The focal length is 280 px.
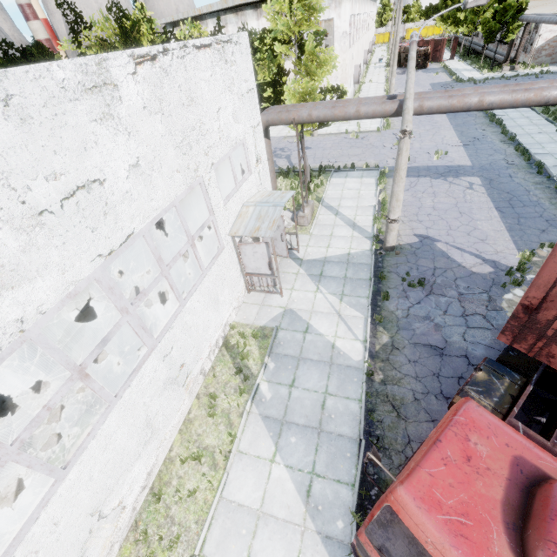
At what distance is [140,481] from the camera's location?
6527mm

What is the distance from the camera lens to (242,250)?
1042 cm

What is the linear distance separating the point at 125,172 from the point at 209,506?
7499 mm

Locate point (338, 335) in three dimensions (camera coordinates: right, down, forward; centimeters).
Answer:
(204, 193, 941)

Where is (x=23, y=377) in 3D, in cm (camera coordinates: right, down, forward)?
(-894, 346, 975)

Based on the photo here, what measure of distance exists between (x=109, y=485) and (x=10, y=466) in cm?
437

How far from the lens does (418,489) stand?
3.25 m

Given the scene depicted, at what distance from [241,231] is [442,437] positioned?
7.63 metres

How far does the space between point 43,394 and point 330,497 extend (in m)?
9.39

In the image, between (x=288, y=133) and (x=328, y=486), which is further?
(x=288, y=133)

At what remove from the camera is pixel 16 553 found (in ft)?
13.6

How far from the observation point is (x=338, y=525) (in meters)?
5.89

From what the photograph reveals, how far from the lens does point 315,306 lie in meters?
10.5

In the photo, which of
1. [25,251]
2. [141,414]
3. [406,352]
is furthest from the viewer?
[406,352]

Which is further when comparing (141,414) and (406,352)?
(406,352)

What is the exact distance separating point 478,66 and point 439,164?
37424mm

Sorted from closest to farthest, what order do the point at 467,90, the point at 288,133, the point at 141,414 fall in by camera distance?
the point at 141,414 < the point at 467,90 < the point at 288,133

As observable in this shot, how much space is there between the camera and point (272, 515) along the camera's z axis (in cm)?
615

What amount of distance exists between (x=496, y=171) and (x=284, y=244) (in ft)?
46.4

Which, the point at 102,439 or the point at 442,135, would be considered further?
the point at 442,135

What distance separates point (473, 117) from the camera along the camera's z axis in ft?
79.6

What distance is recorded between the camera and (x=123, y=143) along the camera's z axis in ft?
17.2

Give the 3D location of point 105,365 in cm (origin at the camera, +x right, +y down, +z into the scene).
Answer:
(-598, 303, 964)
